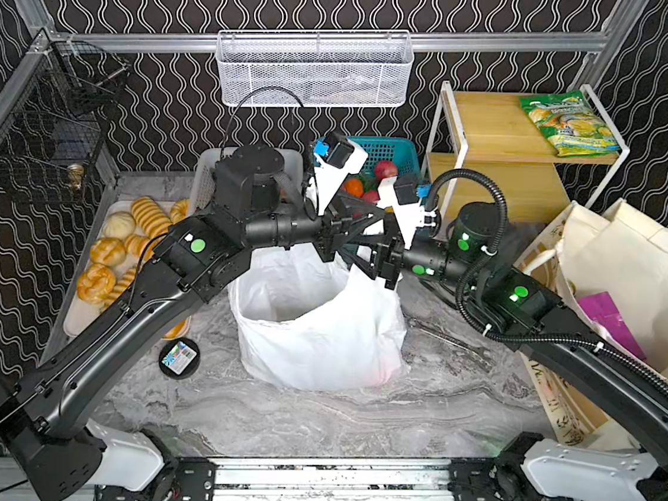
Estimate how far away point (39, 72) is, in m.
0.868
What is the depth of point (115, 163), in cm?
123.9
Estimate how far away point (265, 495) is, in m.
0.752
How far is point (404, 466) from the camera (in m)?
0.788
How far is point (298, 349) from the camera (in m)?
0.758
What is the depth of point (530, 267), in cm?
75.6
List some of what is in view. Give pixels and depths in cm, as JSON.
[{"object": "purple snack bag", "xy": [601, 307], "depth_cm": 80.5}, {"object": "green yellow snack bag", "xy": [573, 128], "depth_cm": 80.0}, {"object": "round bread bun", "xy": [99, 282], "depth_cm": 96.4}]
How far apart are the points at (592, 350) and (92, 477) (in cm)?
54.9
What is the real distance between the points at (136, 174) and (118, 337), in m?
0.899
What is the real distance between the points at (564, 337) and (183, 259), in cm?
42.3
